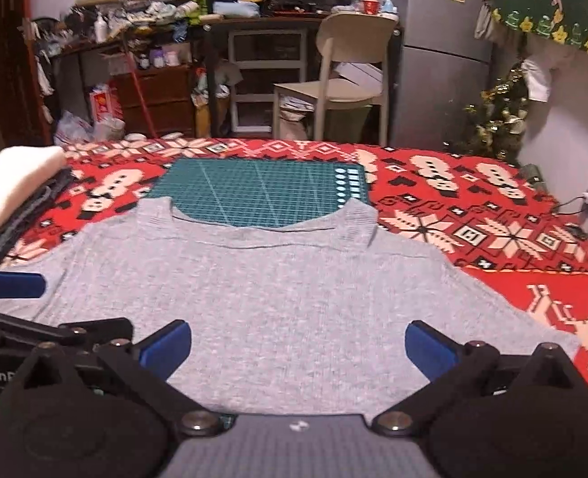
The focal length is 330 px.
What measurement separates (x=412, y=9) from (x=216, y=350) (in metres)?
1.657

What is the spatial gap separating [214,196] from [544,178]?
1.425m

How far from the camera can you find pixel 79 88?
1.920m

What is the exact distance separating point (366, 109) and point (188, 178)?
1381mm

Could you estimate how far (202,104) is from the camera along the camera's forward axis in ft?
5.587

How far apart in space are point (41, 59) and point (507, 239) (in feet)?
7.684

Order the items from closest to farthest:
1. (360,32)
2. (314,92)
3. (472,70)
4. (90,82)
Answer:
(360,32), (314,92), (472,70), (90,82)

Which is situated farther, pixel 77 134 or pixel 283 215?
pixel 77 134

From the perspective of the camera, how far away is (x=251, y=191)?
16.97 inches

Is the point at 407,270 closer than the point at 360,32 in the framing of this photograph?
Yes

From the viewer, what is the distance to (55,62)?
5.241ft

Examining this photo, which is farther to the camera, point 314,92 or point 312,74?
point 312,74

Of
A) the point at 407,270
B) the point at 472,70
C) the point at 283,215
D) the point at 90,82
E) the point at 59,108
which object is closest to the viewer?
the point at 407,270

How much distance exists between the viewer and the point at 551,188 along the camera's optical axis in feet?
3.632

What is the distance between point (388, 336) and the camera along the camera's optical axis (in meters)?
0.241

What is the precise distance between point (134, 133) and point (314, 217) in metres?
1.821

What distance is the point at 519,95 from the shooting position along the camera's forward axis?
45.15 inches

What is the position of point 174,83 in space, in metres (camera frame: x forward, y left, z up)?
(1.625, 0.662, 0.859)

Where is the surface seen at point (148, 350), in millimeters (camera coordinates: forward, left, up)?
(92, 45, -34)

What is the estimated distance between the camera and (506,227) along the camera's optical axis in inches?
14.61

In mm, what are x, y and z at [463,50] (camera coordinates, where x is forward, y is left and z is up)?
(1323, -846, 952)

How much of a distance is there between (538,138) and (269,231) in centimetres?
146.4

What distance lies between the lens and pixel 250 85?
1.867m
